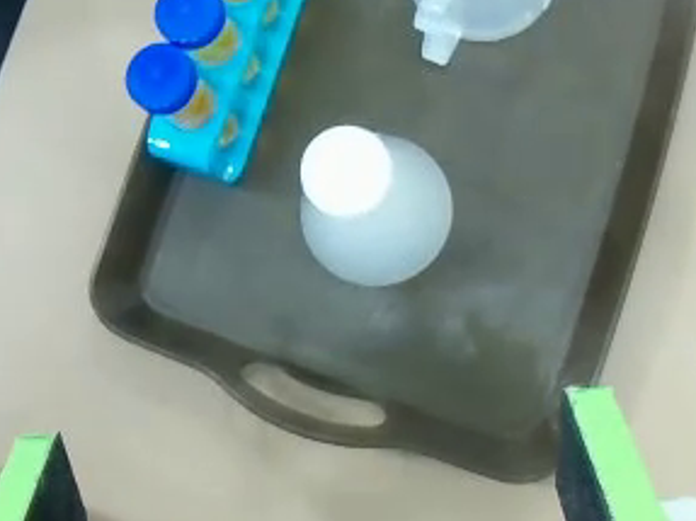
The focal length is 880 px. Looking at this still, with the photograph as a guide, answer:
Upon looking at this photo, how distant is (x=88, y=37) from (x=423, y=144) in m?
0.228

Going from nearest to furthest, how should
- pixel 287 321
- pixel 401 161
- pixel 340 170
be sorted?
pixel 340 170 → pixel 401 161 → pixel 287 321

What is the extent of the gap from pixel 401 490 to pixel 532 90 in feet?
0.786

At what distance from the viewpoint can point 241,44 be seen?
0.463m

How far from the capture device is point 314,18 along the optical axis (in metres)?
0.517

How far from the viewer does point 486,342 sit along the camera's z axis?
0.490 m

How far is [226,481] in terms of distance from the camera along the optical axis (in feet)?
1.658

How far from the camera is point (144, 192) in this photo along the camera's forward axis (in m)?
0.505

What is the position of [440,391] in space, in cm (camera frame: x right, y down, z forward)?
(5.2, 7.3, 49.1)

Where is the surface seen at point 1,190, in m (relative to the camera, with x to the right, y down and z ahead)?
(-0.224, -0.044, 0.541)

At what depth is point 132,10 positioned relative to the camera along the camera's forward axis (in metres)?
0.538

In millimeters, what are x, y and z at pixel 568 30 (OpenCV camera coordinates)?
(132, -133, 497)

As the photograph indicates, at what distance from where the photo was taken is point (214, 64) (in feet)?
1.510

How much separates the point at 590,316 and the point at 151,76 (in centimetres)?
26.8

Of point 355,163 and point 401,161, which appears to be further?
point 401,161

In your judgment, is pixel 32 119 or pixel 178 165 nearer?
pixel 178 165

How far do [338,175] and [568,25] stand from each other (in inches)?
8.48

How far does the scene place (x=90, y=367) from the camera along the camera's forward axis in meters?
0.522

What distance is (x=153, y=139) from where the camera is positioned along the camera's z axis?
0.467m

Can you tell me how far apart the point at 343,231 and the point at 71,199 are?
22.2cm

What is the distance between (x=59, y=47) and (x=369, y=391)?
0.297 metres

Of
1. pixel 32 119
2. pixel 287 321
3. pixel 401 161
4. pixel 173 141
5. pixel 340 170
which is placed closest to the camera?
pixel 340 170

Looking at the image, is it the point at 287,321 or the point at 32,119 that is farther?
the point at 32,119
